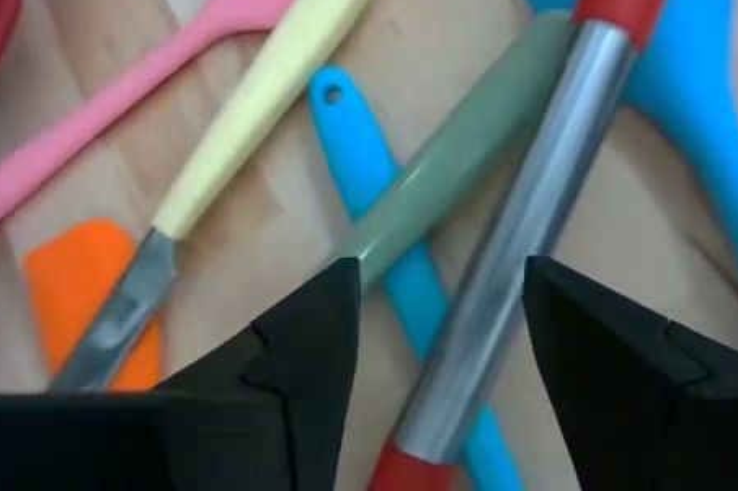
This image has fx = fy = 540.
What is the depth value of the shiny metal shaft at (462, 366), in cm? The depth is 12.0 cm.
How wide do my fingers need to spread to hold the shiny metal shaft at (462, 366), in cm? Roughly 1.3 cm.
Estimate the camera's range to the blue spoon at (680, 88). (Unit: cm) I'd estimate 14.1 cm.
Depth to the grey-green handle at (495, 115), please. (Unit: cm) It's roughly 13.7 cm from the lens.
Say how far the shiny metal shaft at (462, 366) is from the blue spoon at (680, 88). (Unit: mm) My estimate is 92 mm.
